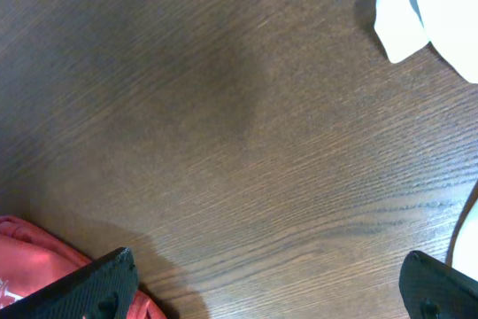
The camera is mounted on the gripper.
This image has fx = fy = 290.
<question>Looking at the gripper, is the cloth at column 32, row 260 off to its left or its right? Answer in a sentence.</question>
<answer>Horizontally, the cloth at column 32, row 260 is offset from the gripper to the left.</answer>
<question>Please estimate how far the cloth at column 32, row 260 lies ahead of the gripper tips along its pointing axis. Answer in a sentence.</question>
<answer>Along the tool axis, the cloth at column 32, row 260 sits beyond the tool tip by 12.3 centimetres.</answer>
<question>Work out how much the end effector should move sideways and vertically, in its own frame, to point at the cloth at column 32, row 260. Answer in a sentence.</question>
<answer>To line the gripper up with the cloth at column 32, row 260 in its own frame, it should move 21.4 centimetres to the left and 11.9 centimetres down.</answer>
